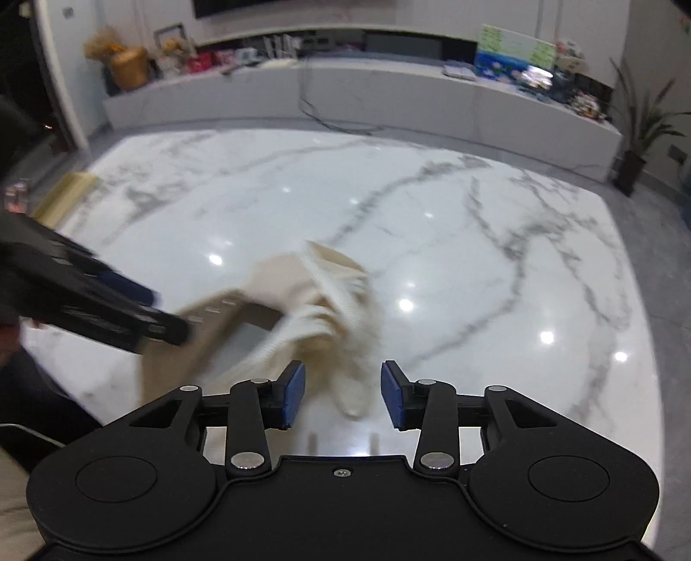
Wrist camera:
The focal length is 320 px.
I need to know which of the spot at pixel (359, 435) and the spot at pixel (511, 57) is farther from the camera.
spot at pixel (511, 57)
What distance is the spot at pixel (372, 88) from the camera at? Answer in inches. Just the number.
52.2
I want to know how far the spot at pixel (601, 411) is from the camera. Answer in inches. Just the number.
8.9
